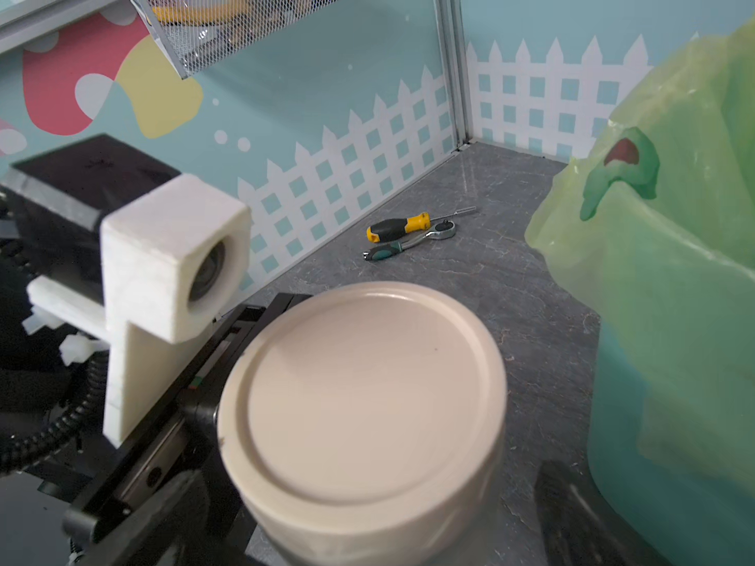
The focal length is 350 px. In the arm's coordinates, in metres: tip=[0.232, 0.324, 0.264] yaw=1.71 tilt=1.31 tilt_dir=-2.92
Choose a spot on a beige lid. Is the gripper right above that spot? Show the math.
Beige lid: at (362, 408)
Going straight down, the gripper lands at: (365, 499)
Error right in the picture ≈ 0.006 m
Error up in the picture ≈ 0.012 m
Picture right, in the arm's axes = (cos(yaw), sin(yaw)) = (cos(1.71), sin(1.71)) = (-0.139, 0.990)
Picture up, in the arm's axes = (-sin(yaw), cos(yaw)) = (-0.990, -0.139)
Move = error right × picture right + error up × picture up = 0.006 × (-0.139, 0.990) + 0.012 × (-0.990, -0.139) = (-0.013, 0.004) m
Goal = tip + move = (0.232, 0.324) + (-0.013, 0.004) = (0.219, 0.328) m
Distance to move = √((-0.013)² + 0.004²) = 0.014 m
Lined up (within 0.02 m)? 0.014 < 0.02, so yes
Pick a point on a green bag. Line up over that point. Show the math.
Green bag: at (724, 229)
Going straight down, the gripper lands at: (365, 499)
Error right in the picture ≈ 0.156 m
Error up in the picture ≈ 0.095 m
Picture right, in the arm's axes = (cos(yaw), sin(yaw)) = (cos(1.71), sin(1.71)) = (-0.139, 0.990)
Picture up, in the arm's axes = (-sin(yaw), cos(yaw)) = (-0.990, -0.139)
Move = error right × picture right + error up × picture up = 0.156 × (-0.139, 0.990) + 0.095 × (-0.990, -0.139) = (-0.116, 0.141) m
Goal = tip + move = (0.232, 0.324) + (-0.116, 0.141) = (0.116, 0.465) m
Distance to move = √((-0.116)² + 0.141²) = 0.183 m
Lined up before the move (within 0.02 m)? 0.183 ≥ 0.02, so no
